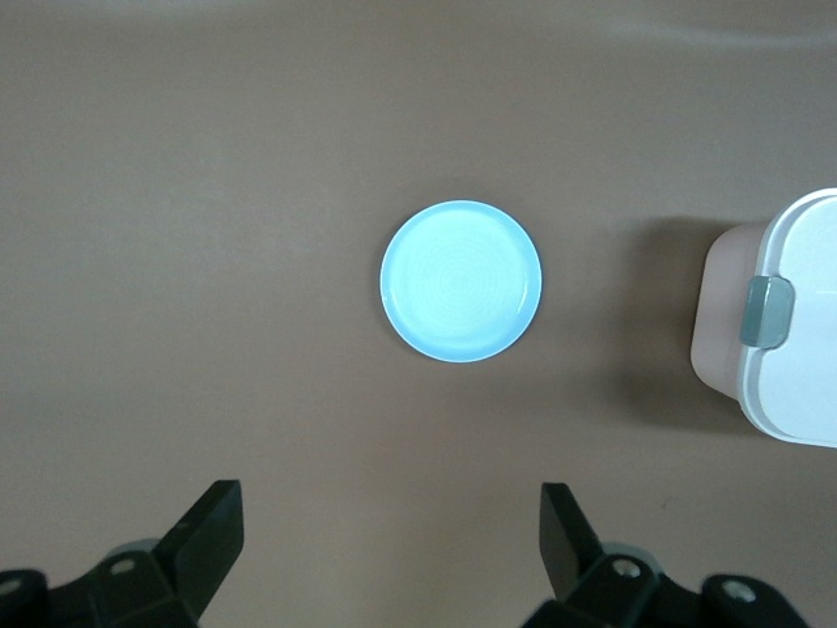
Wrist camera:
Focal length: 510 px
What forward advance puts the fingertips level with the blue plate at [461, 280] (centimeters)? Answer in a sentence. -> Along where the gripper points, the separation between its tips and the blue plate at [461, 280] is 43.9 cm.
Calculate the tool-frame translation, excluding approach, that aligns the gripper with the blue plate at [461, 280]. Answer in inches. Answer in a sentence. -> To line the gripper up with the blue plate at [461, 280] in its own frame, it should move 2.1 in to the right and 2.7 in up.
